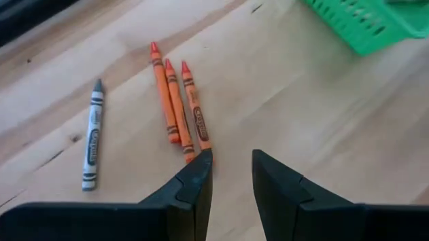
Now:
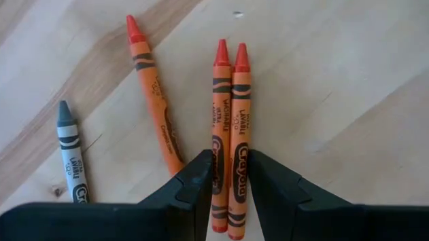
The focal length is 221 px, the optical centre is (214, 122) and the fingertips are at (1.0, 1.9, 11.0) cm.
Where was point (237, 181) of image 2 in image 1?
[199, 129]
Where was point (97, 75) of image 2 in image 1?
[124, 68]
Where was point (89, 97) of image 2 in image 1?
[115, 80]
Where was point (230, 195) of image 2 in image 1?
[196, 136]
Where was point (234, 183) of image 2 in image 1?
[198, 130]
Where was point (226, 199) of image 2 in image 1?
[192, 139]
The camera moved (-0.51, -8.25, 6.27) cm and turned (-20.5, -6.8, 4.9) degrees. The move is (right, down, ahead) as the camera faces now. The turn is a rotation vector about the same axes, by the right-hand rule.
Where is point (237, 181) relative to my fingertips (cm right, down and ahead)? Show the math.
Same point in image 1: (199, 129)
Lens distortion: small
Without the rotation = (199, 129) rotated by (20.5, 6.8, -4.9) degrees = (223, 47)
Parallax in y = 47 − 181 = -134 px
Pixels from centre = 47 − 122 = -75 px
Depth = (focal length × move down − pixels from centre × move ahead) ÷ parallax = (221 × (-8.25) − (-75) × 6.27) ÷ (-134) = (-1823.25 − (-470.25)) ÷ (-134) = -1353 ÷ (-134) = 10.1 cm
Right of the camera = (x − centre x) × depth ÷ focal length = (237 − 214) × 10.1 ÷ 221 = 1.1 cm
Down from the camera = (y − centre y) × depth ÷ focal length = (181 − 122) × 10.1 ÷ 221 = 2.7 cm
From the fingertips = (right, down, depth) − fingertips = (1.1, 2.7, 10.1) − (1.0, 1.9, 11.0) = (0.1, 0.8, -0.9) cm
If I closed now, would that point be between the fingertips? yes
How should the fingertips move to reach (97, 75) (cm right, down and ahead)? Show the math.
Same point in image 1: (124, 68)
Lens distortion: small
Without the rotation = (124, 68) rotated by (20.5, 6.8, -4.9) degrees = (133, -15)
Parallax in y = -15 − 75 = -90 px
Pixels from centre = -15 − 122 = -137 px
Depth = (focal length × move down − pixels from centre × move ahead) ÷ parallax = (221 × (-8.25) − (-137) × 6.27) ÷ (-90) = (-1823.25 − (-858.99)) ÷ (-90) = -964.26 ÷ (-90) = 10.7 cm
Right of the camera = (x − centre x) × depth ÷ focal length = (97 − 214) × 10.7 ÷ 221 = -5.7 cm
Down from the camera = (y − centre y) × depth ÷ focal length = (75 − 122) × 10.7 ÷ 221 = -2.3 cm
From the fingertips = (right, down, depth) − fingertips = (-5.7, -2.3, 10.7) − (1.0, 1.9, 11.0) = (-6.7, -4.2, -0.3) cm
If I closed now, would that point be between the fingertips? no
